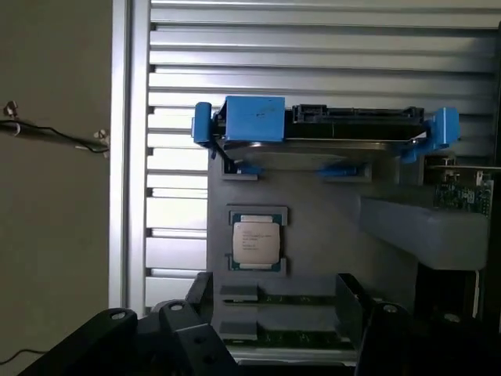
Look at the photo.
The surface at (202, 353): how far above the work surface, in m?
0.221
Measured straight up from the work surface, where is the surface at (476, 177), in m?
0.081
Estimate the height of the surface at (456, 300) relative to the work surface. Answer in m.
0.075
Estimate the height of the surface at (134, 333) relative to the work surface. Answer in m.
0.201
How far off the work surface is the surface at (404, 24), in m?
0.000
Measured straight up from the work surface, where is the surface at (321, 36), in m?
0.000
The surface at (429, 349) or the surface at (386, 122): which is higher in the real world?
surface at (429, 349)
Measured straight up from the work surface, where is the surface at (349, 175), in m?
0.033
